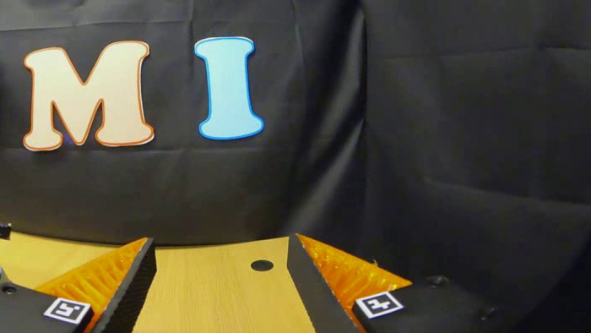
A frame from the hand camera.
Prompt: How far into the scene is the black cloth wall at (x=441, y=106), counting from the camera?
Response: approximately 669 millimeters

Prompt: How far into the scene is the spot at pixel (x=105, y=125), counting from the camera?
Response: approximately 575 millimeters

Prompt: How far into the scene is the spot at pixel (x=414, y=98), counting from the camera?
Response: approximately 726 millimeters

Prompt: How far into the scene is the spot at pixel (x=307, y=226), counting from the camera?
Response: approximately 903 millimeters

Prompt: How far into the scene is the spot at pixel (x=280, y=204), counting from the camera?
Response: approximately 843 millimeters

